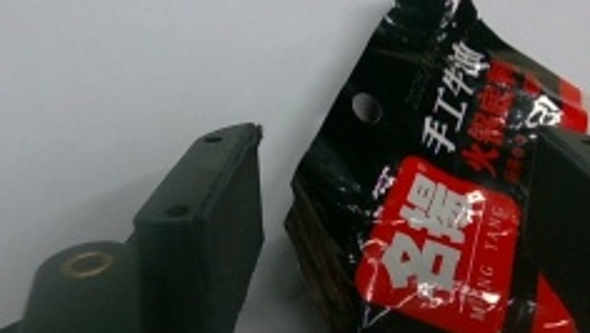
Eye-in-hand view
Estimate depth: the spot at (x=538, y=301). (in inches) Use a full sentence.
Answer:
The camera sees the spot at (x=538, y=301) at a depth of 4 inches.
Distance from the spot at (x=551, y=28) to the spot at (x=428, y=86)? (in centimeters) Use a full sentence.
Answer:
The segment joining the spot at (x=428, y=86) and the spot at (x=551, y=28) has a length of 8 centimeters.
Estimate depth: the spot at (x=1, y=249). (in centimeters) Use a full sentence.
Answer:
The estimated depth of the spot at (x=1, y=249) from the camera is 11 centimeters.
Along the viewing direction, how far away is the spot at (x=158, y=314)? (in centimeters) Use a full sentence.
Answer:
Looking through the camera, the spot at (x=158, y=314) is about 8 centimeters away.
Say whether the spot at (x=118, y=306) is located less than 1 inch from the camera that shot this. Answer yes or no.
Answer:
No.
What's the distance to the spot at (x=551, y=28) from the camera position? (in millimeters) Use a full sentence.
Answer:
Relative to the camera, the spot at (x=551, y=28) sits at a depth of 192 millimeters.
